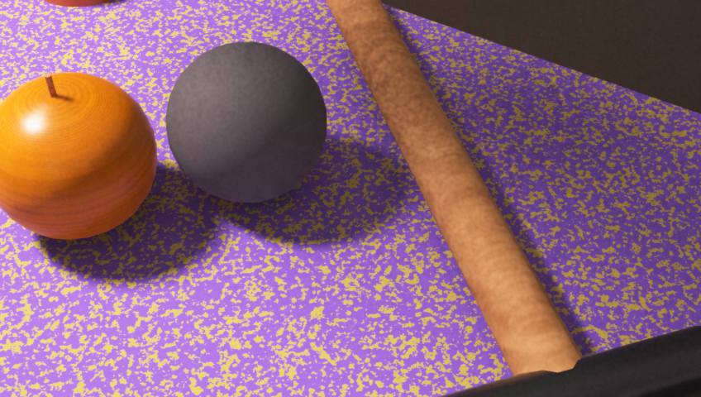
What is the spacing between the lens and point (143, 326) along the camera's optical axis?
385 mm

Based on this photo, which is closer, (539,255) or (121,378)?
(121,378)

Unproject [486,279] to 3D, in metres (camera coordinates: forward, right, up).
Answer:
(0.371, 0.050, -0.030)

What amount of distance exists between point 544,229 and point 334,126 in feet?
0.360

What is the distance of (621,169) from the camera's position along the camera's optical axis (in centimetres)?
44.1

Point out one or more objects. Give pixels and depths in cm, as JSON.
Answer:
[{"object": "ball", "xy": [246, 121], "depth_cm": 38.3}]

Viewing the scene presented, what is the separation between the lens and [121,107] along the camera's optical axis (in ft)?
1.281

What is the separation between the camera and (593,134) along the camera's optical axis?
0.457 metres

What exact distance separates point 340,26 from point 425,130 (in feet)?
0.321

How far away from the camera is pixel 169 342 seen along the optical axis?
379 millimetres

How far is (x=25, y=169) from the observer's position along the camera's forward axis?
14.70 inches

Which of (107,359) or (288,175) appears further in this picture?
(288,175)

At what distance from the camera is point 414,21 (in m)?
0.519

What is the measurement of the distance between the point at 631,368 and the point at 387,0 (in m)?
0.562

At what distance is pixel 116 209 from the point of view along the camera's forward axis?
391 millimetres

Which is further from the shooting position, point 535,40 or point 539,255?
point 535,40

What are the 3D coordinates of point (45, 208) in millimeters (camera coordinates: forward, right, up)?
(379, -116, -4)

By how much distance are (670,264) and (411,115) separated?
12.4cm
